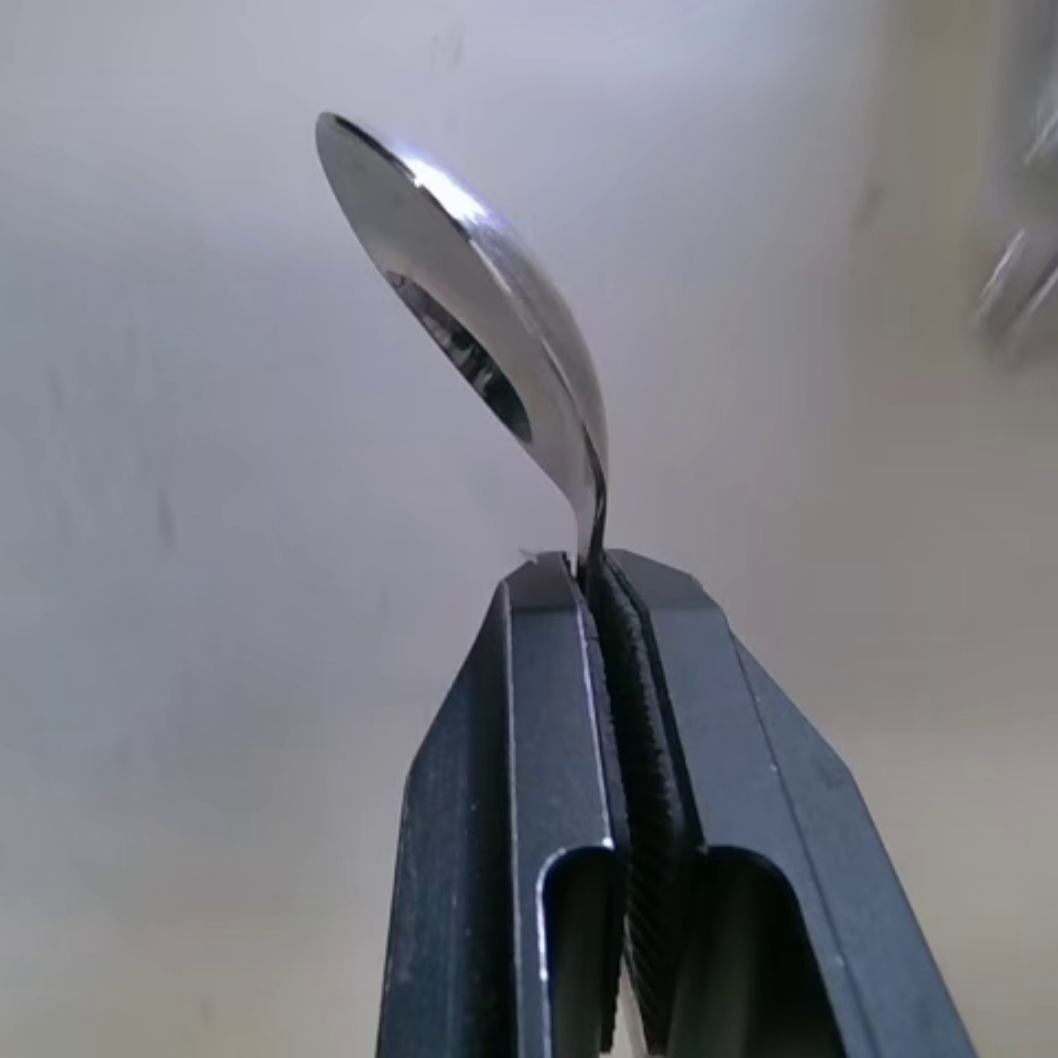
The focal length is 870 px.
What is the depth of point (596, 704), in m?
0.068
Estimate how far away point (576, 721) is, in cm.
6.6
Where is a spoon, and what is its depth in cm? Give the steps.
Pixel: (477, 309)
Endpoints: (367, 131), (605, 484)
Size in pixels = √((605 − 367)² + (484 − 131)²) = 426 px
Physical size ≈ 4.4 cm
Depth = focal length × physical size ÷ size in pixels = 870 × 4.4 ÷ 426 = 9.0 cm
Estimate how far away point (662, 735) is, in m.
0.066
